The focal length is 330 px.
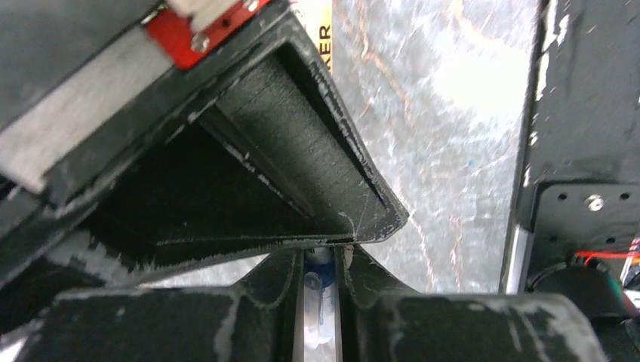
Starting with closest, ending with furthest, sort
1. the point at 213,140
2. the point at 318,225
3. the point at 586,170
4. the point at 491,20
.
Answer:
the point at 213,140 → the point at 318,225 → the point at 491,20 → the point at 586,170

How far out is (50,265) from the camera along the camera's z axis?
0.064 m

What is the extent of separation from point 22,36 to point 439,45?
9.14 inches

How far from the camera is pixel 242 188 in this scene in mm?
83

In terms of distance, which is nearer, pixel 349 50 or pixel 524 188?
pixel 349 50

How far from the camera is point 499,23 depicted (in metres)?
0.213

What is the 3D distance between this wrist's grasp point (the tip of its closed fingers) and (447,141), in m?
0.153

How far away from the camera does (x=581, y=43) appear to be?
0.685 ft

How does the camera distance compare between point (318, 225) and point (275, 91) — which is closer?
point (275, 91)

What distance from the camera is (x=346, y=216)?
0.338 feet

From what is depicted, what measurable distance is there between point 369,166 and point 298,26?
0.046m

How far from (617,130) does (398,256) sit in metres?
0.194

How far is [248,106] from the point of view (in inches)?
2.88

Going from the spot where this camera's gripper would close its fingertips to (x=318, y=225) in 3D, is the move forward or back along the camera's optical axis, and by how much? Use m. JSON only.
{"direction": "back", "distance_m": 0.048}

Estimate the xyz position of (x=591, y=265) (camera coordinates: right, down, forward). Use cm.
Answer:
(21.5, 6.8, 26.0)

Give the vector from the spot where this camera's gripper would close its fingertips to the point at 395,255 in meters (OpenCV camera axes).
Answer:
(0.070, 0.052, 0.167)

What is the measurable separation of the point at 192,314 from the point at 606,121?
0.947 ft

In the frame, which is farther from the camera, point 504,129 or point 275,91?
point 504,129

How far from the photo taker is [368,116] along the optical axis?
259 mm

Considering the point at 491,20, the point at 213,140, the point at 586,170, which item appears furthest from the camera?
the point at 586,170

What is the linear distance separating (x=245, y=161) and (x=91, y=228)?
0.113 ft

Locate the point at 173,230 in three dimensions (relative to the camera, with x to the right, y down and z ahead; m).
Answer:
(-0.038, 0.012, 0.081)

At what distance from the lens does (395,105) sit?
251mm

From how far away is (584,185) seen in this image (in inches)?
9.61

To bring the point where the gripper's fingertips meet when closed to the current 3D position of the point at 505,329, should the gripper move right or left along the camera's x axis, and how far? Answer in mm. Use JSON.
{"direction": "right", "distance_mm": 20}

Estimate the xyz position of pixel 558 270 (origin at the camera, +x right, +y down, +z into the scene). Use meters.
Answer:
(0.193, 0.073, 0.266)

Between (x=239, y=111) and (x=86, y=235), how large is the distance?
0.132 feet
